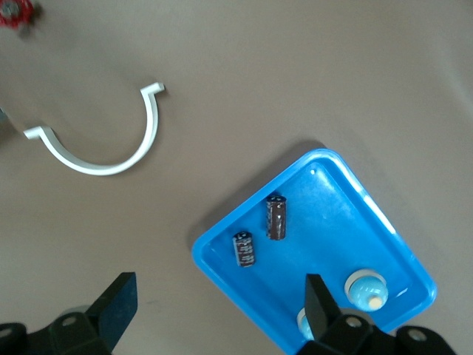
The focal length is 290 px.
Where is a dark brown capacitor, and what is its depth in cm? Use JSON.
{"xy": [275, 203], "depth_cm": 40.8}
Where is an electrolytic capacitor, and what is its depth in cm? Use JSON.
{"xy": [244, 238], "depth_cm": 42.6}
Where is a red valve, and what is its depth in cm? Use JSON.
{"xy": [17, 12], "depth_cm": 34.9}
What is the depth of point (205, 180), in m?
0.429
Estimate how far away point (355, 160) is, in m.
0.422
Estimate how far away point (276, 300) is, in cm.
48.4
